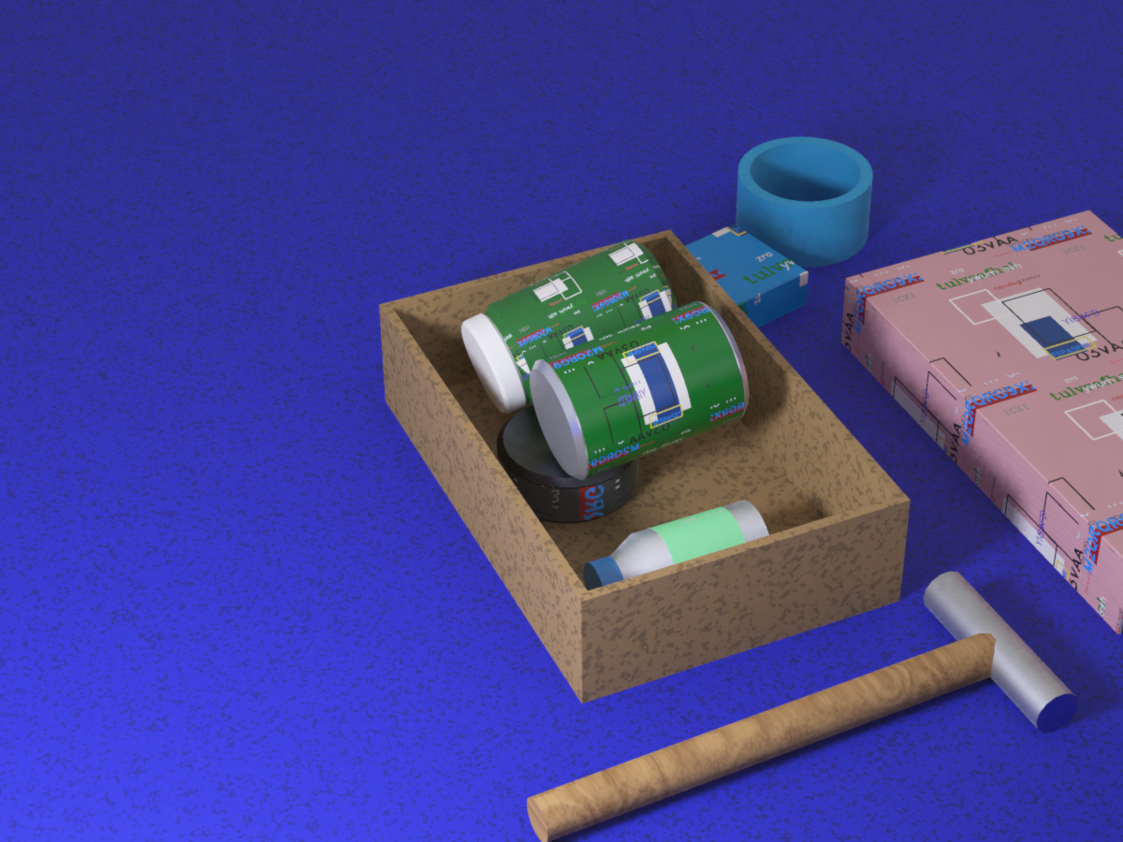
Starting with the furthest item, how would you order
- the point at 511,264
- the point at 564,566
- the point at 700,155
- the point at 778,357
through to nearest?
the point at 700,155, the point at 511,264, the point at 778,357, the point at 564,566

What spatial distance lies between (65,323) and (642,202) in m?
0.414

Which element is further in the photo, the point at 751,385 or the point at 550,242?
the point at 550,242

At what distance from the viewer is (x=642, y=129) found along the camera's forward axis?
179.6 cm

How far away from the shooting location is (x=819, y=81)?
1850mm

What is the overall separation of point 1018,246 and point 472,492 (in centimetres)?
41.9

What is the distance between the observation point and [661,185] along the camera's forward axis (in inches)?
68.26

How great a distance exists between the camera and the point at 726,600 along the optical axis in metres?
1.319

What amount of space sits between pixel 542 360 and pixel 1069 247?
398mm

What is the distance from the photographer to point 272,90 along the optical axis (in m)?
1.845

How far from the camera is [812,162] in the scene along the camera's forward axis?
169.5 centimetres

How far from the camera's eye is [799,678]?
1.332 m

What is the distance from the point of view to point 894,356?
151.6cm

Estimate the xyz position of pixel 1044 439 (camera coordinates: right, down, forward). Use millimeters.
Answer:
(283, 11, 1415)

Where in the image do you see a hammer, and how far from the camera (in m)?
(824, 715), 1.277 m

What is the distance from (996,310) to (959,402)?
0.306 ft

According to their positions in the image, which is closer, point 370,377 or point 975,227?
point 370,377

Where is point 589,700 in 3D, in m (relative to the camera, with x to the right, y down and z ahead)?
(0.015, 0.153, 1.318)
